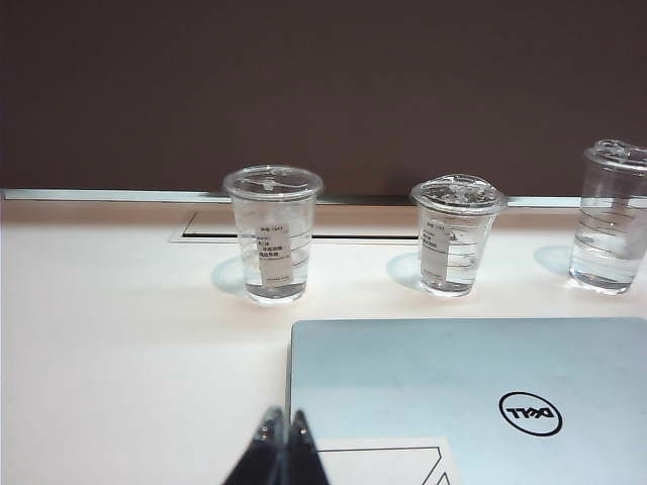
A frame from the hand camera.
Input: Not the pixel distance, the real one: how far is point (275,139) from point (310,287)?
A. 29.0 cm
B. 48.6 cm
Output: A
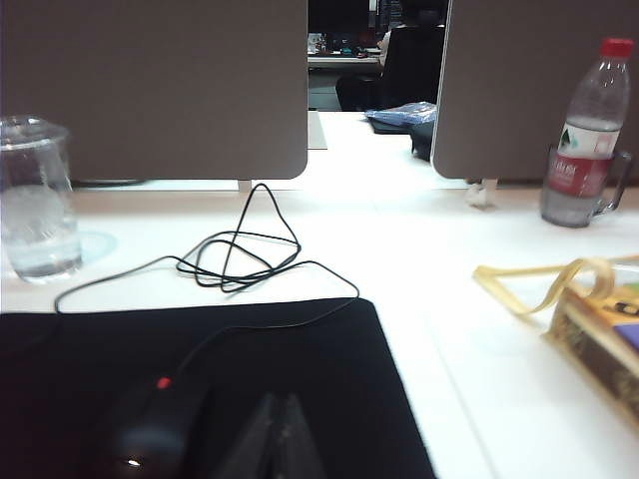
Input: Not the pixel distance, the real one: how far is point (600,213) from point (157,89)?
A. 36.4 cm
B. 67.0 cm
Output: B
